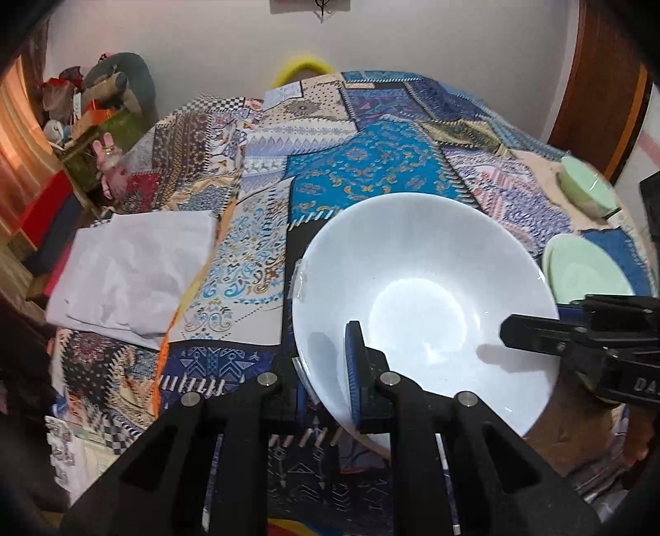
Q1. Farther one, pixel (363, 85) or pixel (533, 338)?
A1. pixel (363, 85)

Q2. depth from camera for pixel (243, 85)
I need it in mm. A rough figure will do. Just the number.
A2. 1103

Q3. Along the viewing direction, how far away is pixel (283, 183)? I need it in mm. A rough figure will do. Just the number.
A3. 341

